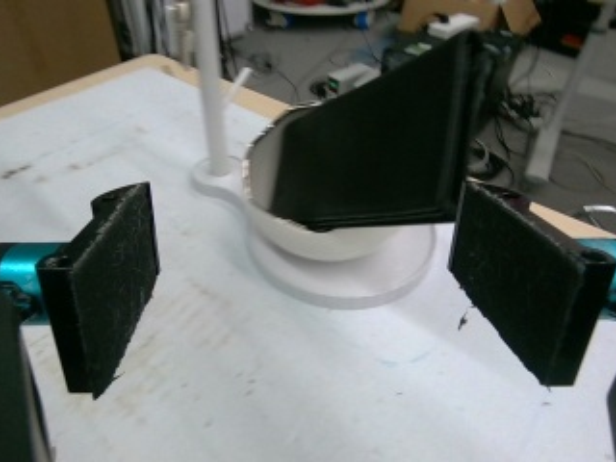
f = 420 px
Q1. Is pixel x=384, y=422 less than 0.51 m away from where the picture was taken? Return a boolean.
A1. true

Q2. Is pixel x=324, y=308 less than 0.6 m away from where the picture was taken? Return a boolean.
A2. true

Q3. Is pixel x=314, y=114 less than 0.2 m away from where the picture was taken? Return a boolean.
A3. false

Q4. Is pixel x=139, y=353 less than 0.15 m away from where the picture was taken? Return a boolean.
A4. false

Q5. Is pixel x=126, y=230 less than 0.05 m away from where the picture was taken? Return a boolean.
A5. false

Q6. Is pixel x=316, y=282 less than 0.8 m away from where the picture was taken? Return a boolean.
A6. true

